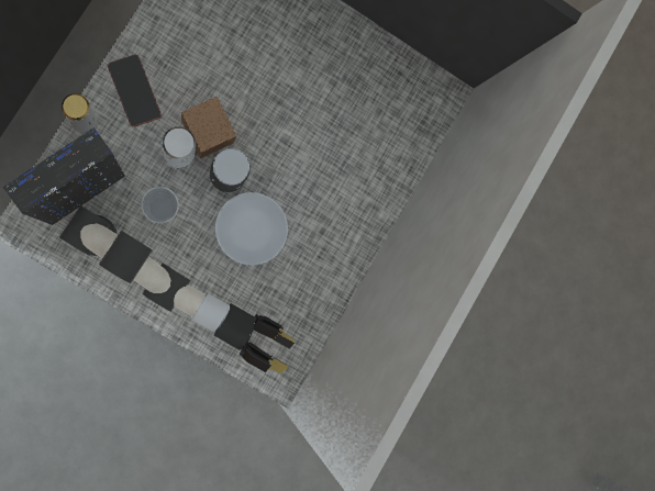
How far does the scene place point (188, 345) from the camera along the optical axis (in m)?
1.468

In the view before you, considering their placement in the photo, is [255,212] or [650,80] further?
[650,80]

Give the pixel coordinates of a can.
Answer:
(79, 112)

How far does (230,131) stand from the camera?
1.426 metres

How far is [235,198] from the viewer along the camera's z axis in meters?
1.463

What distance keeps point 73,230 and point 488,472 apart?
1667 millimetres

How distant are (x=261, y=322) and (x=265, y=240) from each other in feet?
0.736

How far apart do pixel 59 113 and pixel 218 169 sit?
0.956 metres

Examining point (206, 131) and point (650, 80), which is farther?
point (650, 80)

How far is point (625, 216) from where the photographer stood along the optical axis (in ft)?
8.073

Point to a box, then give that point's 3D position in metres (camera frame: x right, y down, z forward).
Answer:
[66,179], at (-0.449, -0.113, 1.161)

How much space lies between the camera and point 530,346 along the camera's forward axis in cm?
236.6

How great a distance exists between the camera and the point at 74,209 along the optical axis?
141.3 cm

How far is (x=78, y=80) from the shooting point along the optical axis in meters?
2.091

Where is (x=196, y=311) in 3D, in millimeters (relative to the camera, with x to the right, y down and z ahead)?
(-248, 124, 1288)

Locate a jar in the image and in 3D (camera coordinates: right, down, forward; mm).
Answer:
[229,170], at (-199, -151, 1382)

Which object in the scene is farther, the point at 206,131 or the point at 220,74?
the point at 220,74

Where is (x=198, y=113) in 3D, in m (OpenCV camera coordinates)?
(-0.268, -0.273, 1.414)

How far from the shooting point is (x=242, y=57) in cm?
151.8

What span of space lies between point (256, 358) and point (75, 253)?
1.525 ft
